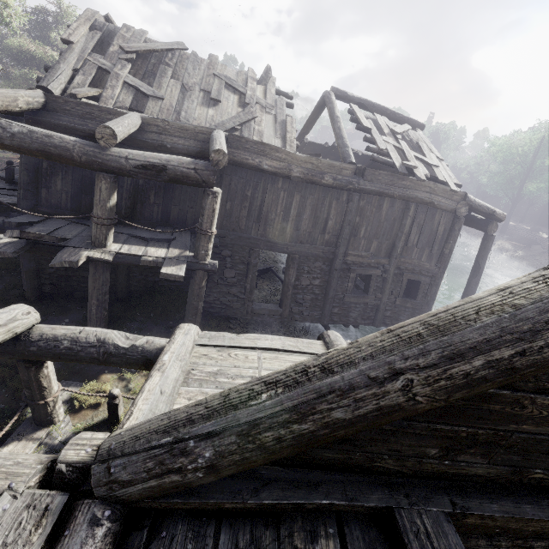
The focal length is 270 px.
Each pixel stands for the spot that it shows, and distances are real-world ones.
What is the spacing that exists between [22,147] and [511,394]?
26.5 ft

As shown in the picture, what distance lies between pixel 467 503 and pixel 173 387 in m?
2.59

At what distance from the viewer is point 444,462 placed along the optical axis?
6.53 ft

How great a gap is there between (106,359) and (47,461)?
2.37 metres

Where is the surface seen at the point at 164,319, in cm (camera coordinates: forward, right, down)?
(843, -339, 138)

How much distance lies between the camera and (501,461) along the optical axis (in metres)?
1.99

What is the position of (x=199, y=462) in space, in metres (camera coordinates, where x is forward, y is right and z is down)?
(1.54, -0.42, 1.06)

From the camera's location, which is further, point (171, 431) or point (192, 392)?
point (192, 392)

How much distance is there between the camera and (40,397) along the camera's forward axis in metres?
4.58

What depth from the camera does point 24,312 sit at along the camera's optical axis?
12.4 feet

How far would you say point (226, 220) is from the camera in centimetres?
893

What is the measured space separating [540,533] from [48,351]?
566 centimetres

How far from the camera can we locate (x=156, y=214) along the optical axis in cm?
843

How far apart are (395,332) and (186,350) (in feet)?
8.89

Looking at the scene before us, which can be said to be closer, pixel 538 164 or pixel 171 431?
pixel 171 431

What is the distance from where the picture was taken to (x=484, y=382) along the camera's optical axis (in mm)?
1315

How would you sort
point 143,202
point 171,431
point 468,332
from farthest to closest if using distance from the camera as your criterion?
point 143,202, point 171,431, point 468,332

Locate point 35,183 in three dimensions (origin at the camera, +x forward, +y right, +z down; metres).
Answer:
(7.46, -6.50, -2.48)

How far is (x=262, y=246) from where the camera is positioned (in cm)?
949

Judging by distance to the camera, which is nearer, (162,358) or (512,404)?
(512,404)

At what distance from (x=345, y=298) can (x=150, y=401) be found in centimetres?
936

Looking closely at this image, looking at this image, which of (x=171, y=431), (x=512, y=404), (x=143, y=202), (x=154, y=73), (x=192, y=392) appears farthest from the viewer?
(x=154, y=73)

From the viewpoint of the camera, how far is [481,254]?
11.8 metres
